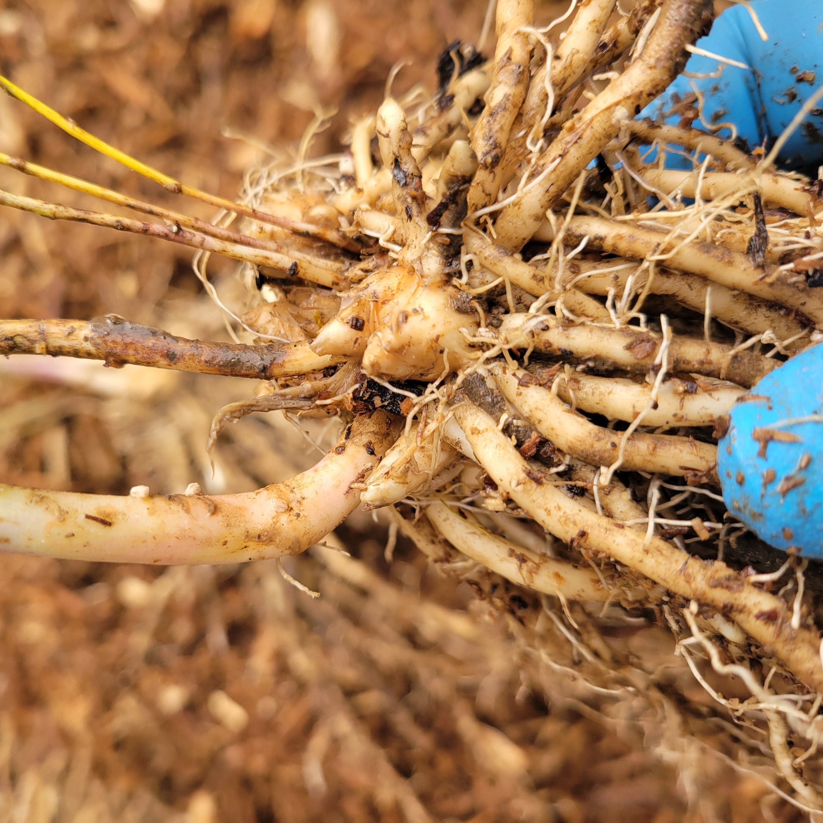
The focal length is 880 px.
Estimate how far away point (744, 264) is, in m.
0.166
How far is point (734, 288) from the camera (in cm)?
16.9
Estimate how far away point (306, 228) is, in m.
0.195
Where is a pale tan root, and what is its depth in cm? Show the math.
Position in the image: (634, 349)
Opposite edges: (500, 327), (772, 368)
Span in pixels = √((772 − 500)² + (368 − 327)²) = 275 px
Real span ≈ 5.2 cm
Depth = focal length × real span ÷ span in pixels = 880 × 5.2 ÷ 275 = 16.6 cm
